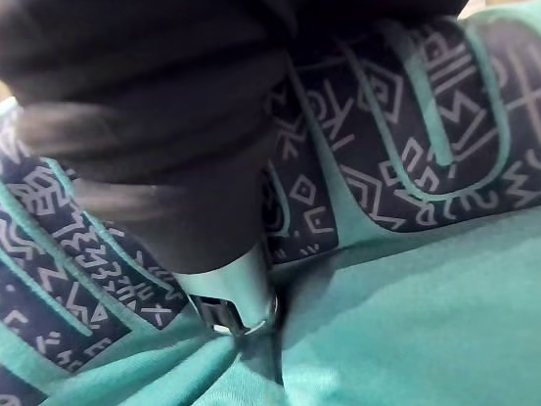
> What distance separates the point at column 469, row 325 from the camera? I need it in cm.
about 6.4 centimeters
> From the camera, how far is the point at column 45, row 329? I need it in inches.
about 2.6 inches
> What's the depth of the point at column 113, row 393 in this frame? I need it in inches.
about 2.8 inches
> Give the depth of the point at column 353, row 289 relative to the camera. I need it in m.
about 0.072 meters
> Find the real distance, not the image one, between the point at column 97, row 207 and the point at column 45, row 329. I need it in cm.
about 3.3 centimeters
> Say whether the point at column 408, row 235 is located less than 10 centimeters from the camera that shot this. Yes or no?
yes
